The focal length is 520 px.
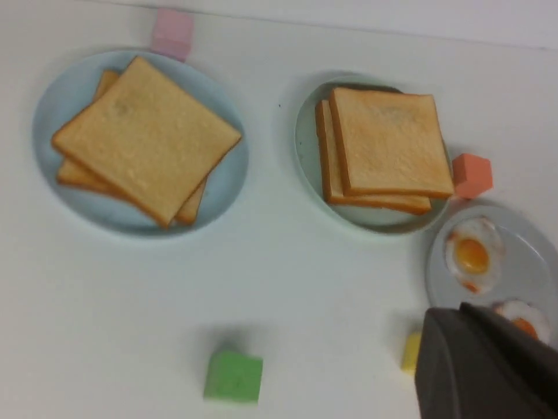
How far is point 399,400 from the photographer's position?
47.2 cm

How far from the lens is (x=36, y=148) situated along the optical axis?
0.424 metres

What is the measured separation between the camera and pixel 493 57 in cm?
71.2

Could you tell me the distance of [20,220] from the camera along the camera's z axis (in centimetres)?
40.6

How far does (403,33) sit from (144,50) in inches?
12.93

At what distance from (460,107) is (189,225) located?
0.385m

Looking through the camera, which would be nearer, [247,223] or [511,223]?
[247,223]

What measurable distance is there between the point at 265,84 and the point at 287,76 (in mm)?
30

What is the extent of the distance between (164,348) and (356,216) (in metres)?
0.229

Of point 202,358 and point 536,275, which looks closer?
point 202,358

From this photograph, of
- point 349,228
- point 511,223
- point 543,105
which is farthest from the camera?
point 543,105

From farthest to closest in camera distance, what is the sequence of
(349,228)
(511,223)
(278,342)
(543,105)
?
(543,105) → (511,223) → (349,228) → (278,342)

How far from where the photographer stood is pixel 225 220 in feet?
1.556

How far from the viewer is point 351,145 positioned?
19.95 inches

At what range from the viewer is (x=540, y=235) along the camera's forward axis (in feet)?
1.979

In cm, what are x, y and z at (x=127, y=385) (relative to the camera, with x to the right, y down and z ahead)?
(-11.4, 13.3, 39.0)

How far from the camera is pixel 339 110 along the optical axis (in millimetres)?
517

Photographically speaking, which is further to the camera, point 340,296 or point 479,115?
point 479,115

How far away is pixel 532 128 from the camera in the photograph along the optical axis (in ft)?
2.251

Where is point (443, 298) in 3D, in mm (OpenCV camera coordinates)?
(161, 87, 526)

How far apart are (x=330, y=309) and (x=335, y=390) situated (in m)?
0.070

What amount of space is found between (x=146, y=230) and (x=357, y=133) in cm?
22.2

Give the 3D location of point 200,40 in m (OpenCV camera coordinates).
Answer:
(-0.081, -0.174, 0.541)
